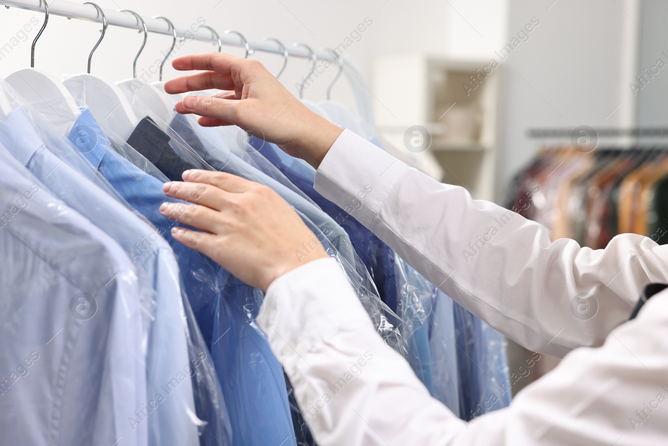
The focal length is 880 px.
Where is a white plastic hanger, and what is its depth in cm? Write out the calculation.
Pixel: (103, 95)
Opposite edges: (84, 3), (124, 140)
Apparent span = √((124 − 84)² + (140 − 3)²) = 143 px
Real span ≈ 18.8 cm
Depth = focal length × real span / apparent span = 880 × 18.8 / 143 = 115.7 cm
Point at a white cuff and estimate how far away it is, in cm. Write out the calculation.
Pixel: (309, 309)
Opposite edges: (269, 340), (348, 281)
Apparent span = √((348 − 269)² + (340 − 281)²) = 99 px
Real span ≈ 10.6 cm
Depth = focal length × real span / apparent span = 880 × 10.6 / 99 = 94.2 cm
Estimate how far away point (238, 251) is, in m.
0.966
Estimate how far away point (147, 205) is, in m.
1.040
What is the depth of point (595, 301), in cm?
123.0
